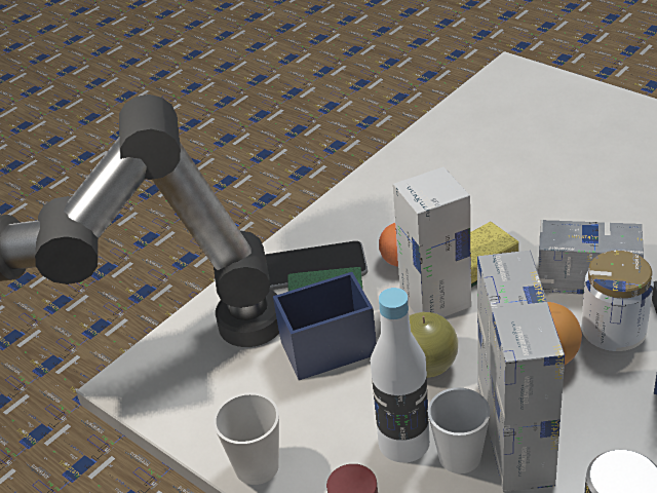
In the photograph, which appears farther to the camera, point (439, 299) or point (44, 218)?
point (439, 299)

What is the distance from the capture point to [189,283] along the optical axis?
9.352ft

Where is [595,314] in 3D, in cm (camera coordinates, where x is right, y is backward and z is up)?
(32.4, -127.9, -8.3)

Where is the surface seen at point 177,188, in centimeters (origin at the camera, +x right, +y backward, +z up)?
(-17.4, -121.5, 6.7)

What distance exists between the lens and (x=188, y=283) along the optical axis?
2851 mm

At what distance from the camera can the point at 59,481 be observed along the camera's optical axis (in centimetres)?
238.0

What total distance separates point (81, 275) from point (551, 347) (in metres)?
0.512

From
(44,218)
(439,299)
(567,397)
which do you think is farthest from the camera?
(439,299)

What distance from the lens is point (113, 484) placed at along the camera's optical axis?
92.85 inches

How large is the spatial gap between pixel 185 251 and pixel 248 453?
1.843m

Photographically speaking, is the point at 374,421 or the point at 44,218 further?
the point at 374,421

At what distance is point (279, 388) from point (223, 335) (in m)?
0.117

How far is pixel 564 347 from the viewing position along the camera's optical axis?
4.097 ft

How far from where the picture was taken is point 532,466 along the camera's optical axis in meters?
1.139

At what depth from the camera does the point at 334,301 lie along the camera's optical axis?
53.45 inches

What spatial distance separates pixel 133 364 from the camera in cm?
137.1

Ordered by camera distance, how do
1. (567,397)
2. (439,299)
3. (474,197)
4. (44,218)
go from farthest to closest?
(474,197), (439,299), (567,397), (44,218)

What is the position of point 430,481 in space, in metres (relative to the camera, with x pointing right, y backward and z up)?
(0.115, -1.186, -0.263)

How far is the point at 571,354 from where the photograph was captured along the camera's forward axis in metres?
1.260

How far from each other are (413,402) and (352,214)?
47.5cm

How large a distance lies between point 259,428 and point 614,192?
66.2 centimetres

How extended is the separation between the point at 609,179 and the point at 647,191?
6.0cm
